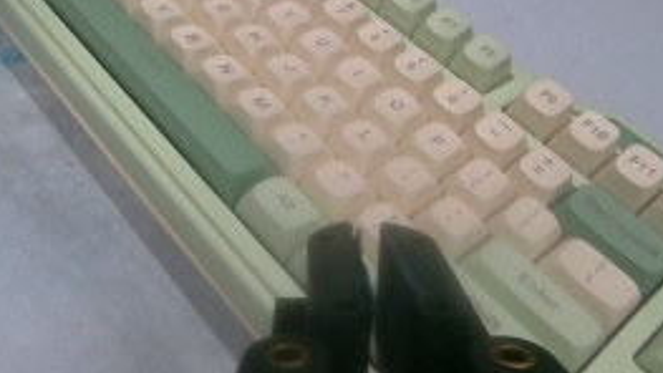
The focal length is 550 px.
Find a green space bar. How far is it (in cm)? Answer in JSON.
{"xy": [197, 127], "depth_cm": 16.2}
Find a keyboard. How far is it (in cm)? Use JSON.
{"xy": [298, 99], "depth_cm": 17.6}
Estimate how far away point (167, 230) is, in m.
0.170
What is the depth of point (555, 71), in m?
0.271
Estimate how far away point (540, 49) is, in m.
0.281
